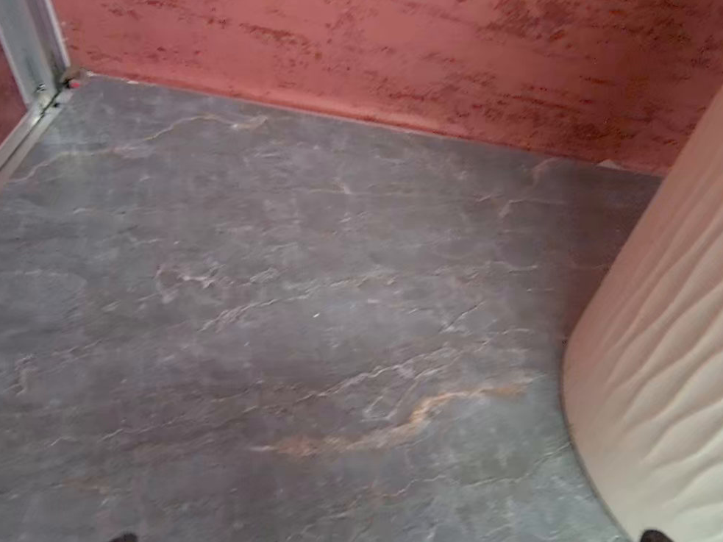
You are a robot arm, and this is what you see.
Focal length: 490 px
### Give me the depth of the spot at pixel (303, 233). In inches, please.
Roughly 14.9 inches.

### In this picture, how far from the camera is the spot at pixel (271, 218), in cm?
Maybe 38.4 centimetres.

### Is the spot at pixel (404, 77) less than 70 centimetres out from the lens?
yes

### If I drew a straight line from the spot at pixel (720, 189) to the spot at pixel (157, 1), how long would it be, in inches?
Close to 17.8 inches.

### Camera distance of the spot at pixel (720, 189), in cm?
The spot at pixel (720, 189) sits about 19.0 centimetres away.

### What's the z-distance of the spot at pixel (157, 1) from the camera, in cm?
About 44.6 centimetres from the camera.

